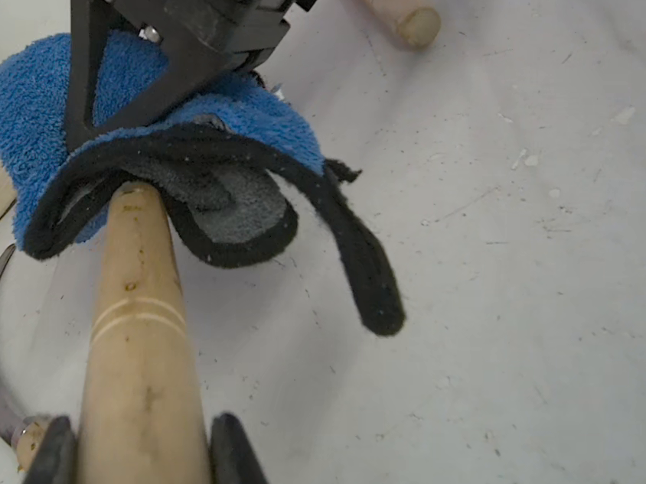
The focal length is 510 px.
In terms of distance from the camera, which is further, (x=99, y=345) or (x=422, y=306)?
(x=422, y=306)

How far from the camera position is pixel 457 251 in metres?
0.233

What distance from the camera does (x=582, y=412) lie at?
0.625 feet

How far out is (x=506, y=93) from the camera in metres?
0.276

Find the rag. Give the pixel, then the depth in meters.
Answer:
(38,98), 0.172 meters

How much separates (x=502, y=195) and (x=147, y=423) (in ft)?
0.638

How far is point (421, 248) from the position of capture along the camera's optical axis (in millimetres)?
239

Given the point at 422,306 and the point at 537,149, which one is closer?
the point at 422,306

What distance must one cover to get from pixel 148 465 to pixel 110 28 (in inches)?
5.97

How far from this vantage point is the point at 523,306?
0.701ft

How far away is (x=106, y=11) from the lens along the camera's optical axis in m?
0.162

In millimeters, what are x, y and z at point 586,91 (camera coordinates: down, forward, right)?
(-63, 262, 107)

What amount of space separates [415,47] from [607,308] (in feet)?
0.555

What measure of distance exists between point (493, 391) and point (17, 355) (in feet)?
0.754

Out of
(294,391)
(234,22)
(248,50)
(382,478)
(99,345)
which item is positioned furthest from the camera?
(294,391)

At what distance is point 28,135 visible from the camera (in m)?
0.171

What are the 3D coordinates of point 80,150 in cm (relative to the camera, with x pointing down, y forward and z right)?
(-2.8, 16.2, -8.1)

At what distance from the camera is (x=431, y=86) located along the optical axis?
0.968ft
